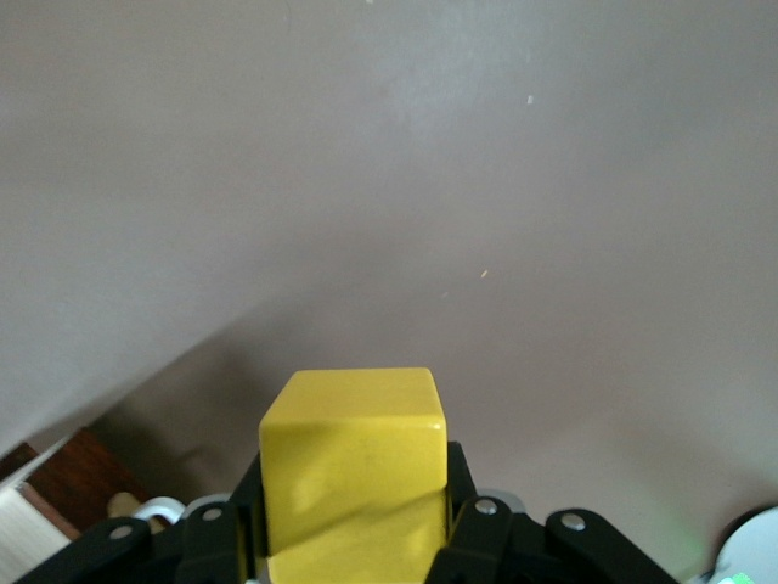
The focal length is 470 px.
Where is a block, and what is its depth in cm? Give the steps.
Pixel: (353, 438)
Endpoints: (263, 477), (446, 475)
Span in the image = sqrt((446 - 263)^2 + (477 - 475)^2) = 183 px
Physical span ≈ 5.0 cm
Distance = focal length * physical span / span in the image = 470 * 5.0 / 183 = 12.8 cm
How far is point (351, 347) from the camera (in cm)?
50.0
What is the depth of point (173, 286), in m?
0.47
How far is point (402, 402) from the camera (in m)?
0.14
